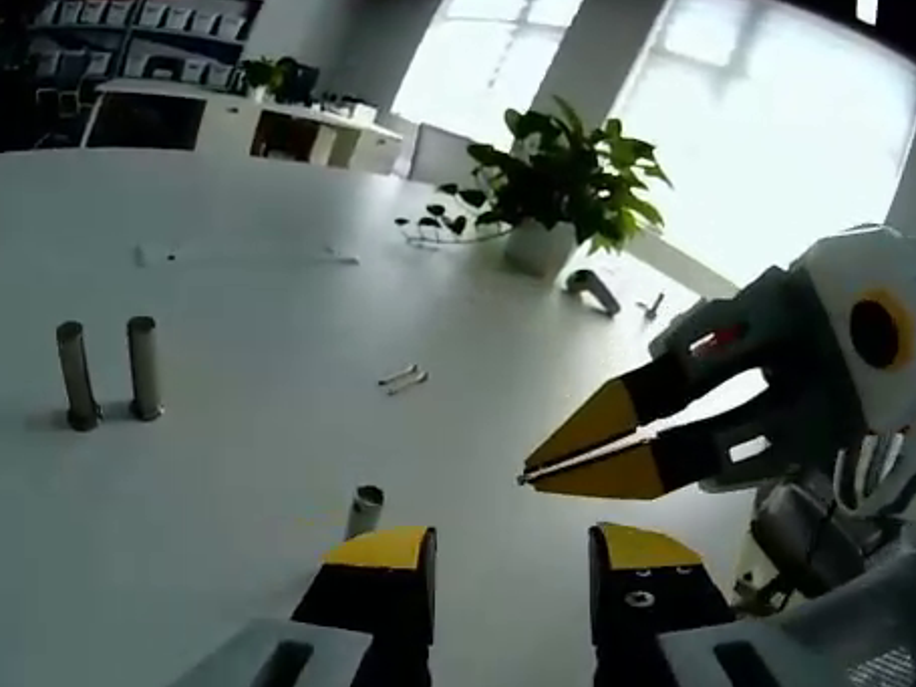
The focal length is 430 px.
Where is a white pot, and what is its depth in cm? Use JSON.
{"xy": [540, 250], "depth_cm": 84.0}
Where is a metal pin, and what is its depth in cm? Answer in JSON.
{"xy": [145, 403], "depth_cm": 19.4}
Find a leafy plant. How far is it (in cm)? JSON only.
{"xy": [570, 176], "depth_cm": 76.4}
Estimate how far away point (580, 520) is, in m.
0.30
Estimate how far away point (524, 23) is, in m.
2.77
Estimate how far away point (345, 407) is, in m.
0.30
